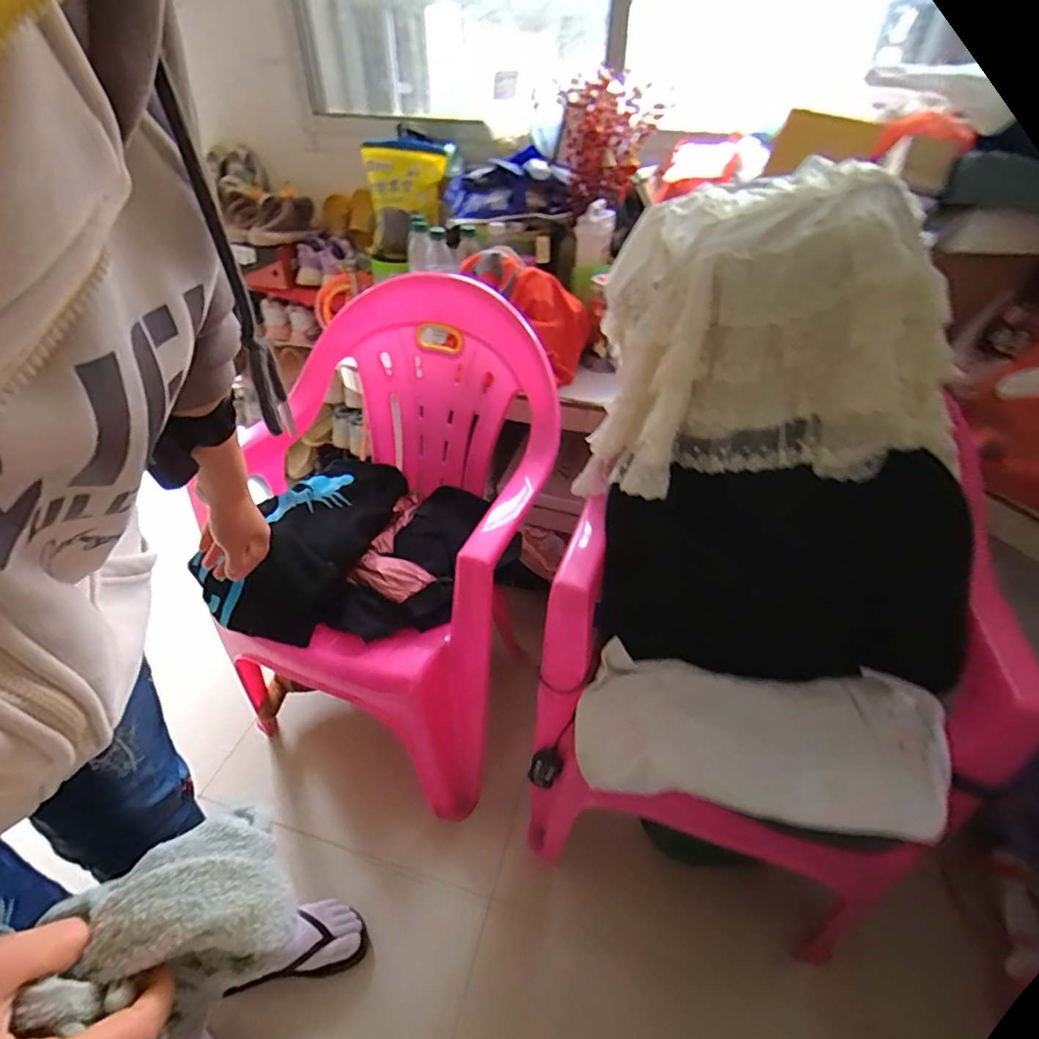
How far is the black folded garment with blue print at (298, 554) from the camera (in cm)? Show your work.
Edges: (356, 459), (238, 633)
True size: about 36.1 cm
Size in pixels = sqrt((356 - 238)^2 + (633 - 459)^2) = 210 px
Focal length: about 520 px
Depth = focal length * true size / size in pixels = 520 * 36.1 / 210 = 89.4 cm
